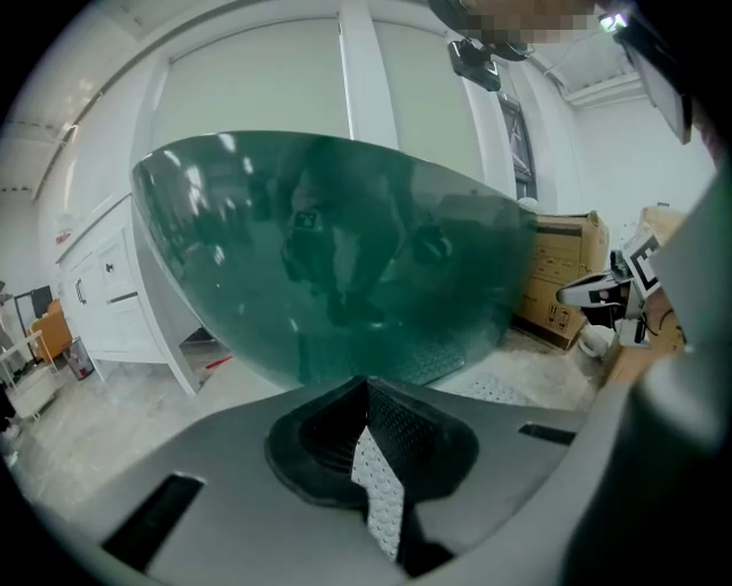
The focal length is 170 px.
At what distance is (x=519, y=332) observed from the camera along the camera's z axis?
0.655 meters

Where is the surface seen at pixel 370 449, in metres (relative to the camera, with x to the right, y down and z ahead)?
(0.008, 0.366, 0.324)

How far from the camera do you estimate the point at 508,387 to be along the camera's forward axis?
41.6 centimetres

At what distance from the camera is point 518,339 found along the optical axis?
617 mm

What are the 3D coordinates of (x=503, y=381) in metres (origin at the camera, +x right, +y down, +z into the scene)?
(0.447, 0.290, 0.441)

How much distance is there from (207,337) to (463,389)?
1329 mm

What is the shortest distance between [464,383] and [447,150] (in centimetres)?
140.4

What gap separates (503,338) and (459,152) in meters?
1.267

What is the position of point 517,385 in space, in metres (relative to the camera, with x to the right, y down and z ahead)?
(0.485, 0.297, 0.412)

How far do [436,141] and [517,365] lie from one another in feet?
4.537

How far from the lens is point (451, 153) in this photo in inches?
37.86

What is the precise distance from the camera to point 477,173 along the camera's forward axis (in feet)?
3.399

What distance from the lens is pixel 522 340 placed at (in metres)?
0.605

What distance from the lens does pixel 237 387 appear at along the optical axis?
0.518 m

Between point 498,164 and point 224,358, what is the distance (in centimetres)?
209.6

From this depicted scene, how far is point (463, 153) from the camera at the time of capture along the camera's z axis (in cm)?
97.4

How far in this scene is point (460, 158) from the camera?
0.981 metres
